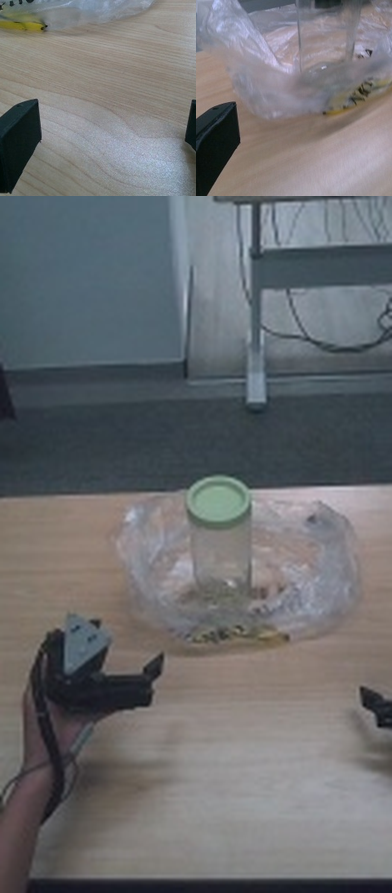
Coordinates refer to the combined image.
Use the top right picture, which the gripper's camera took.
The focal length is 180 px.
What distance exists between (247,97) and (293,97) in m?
0.06

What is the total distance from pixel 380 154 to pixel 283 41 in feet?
0.94

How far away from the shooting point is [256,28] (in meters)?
0.19

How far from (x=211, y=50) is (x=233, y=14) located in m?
0.05

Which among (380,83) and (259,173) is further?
(380,83)

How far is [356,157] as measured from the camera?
188mm

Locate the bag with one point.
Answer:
(266,82)

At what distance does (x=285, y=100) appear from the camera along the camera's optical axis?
0.712ft

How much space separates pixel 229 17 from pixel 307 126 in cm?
15.1

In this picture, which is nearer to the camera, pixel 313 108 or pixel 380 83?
pixel 313 108

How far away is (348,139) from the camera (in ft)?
0.68

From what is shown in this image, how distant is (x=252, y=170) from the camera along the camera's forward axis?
19.1cm

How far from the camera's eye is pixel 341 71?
0.728 ft

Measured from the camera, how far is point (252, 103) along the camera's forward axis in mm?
232

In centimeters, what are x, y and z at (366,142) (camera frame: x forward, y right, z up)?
(20.0, 8.4, -5.2)

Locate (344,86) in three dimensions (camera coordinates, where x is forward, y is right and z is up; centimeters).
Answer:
(21.5, 6.2, 1.4)

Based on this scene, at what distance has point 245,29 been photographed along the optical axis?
188 mm

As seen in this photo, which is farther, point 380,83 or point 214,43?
point 380,83
